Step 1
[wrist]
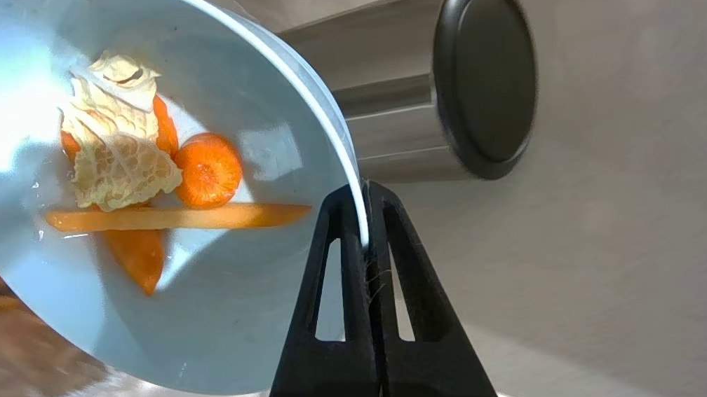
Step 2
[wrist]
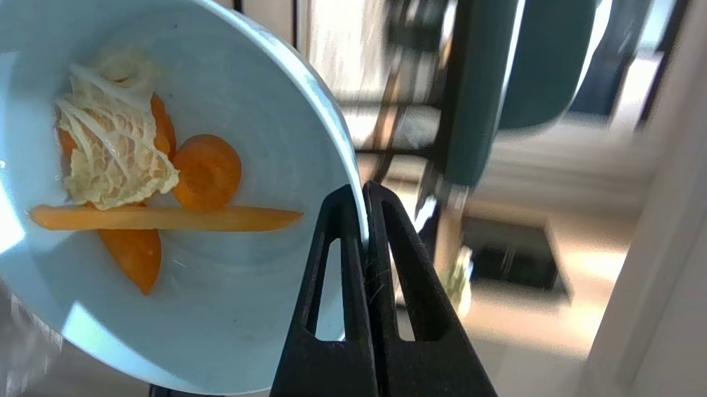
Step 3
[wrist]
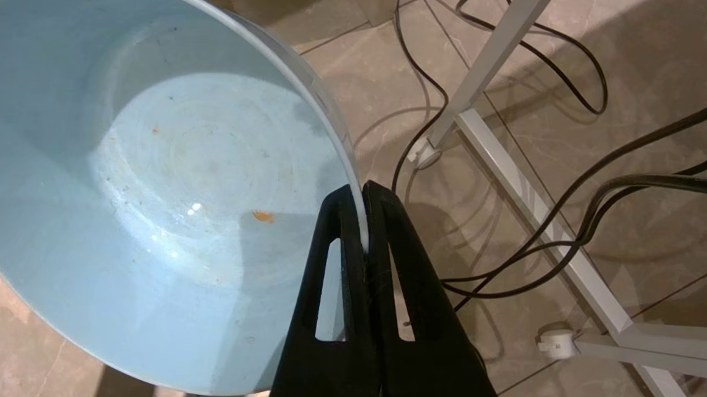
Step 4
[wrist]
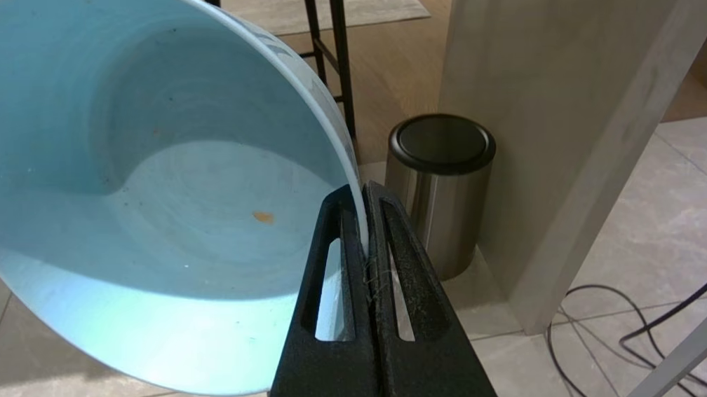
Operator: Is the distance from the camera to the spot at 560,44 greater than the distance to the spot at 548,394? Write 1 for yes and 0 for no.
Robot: 0
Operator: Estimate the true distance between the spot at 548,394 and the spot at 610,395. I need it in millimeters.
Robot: 110 mm
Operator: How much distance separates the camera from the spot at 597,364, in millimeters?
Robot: 880 mm
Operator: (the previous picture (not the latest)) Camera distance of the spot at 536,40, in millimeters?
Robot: 776 mm
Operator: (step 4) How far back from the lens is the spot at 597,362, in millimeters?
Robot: 882 mm
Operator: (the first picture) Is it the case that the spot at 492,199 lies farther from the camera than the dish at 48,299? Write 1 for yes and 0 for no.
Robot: 1
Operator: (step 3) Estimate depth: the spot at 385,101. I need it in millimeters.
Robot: 740 mm
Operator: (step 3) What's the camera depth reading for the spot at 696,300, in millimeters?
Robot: 702 mm
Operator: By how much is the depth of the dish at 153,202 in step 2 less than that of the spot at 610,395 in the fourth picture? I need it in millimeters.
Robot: 677 mm
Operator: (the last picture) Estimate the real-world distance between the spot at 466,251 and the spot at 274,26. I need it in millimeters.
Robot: 1622 mm
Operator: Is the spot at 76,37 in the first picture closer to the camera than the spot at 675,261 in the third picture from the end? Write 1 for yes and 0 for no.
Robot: 1
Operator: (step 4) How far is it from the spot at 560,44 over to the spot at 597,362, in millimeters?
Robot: 601 mm
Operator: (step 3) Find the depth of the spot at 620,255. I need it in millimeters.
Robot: 703 mm
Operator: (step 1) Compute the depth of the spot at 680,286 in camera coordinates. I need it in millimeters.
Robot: 387 mm
